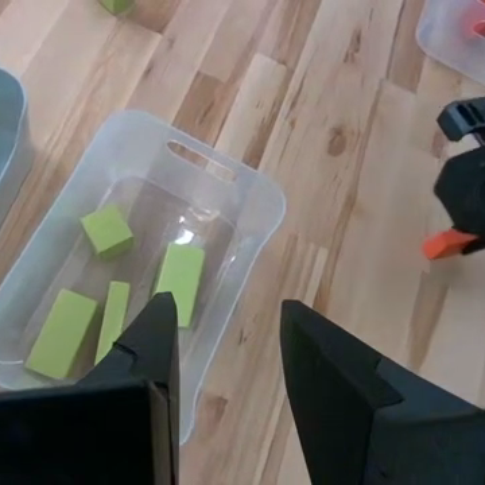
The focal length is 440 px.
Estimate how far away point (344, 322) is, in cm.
38.7
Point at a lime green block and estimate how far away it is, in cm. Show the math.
Pixel: (50, 357)
Edges: (43, 374), (81, 295)
Size in pixels = √((81 − 43)² + (374 − 295)²) = 88 px
Real size ≈ 6.1 cm
Depth = focal length × real size ÷ size in pixels = 440 × 6.1 ÷ 88 = 30.5 cm
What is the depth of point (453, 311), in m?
0.41
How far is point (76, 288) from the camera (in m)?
0.34
